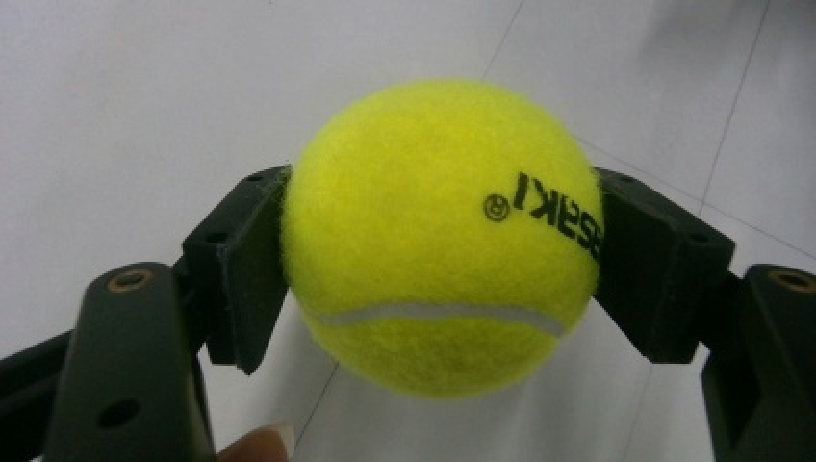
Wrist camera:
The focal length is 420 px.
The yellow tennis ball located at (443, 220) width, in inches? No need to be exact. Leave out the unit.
3
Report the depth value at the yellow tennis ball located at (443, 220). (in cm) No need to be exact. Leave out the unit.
7
